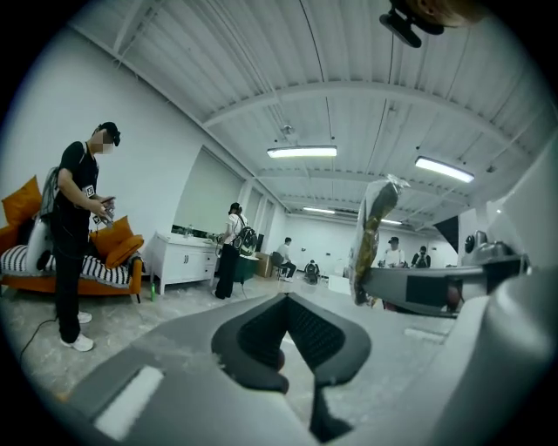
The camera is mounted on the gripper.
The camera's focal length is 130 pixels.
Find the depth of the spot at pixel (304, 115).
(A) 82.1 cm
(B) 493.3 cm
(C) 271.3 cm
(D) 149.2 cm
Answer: D
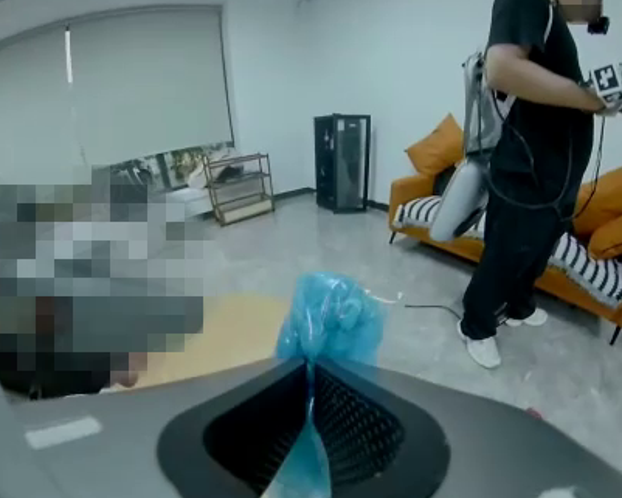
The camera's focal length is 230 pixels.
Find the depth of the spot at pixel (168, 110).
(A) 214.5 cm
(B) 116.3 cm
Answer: A
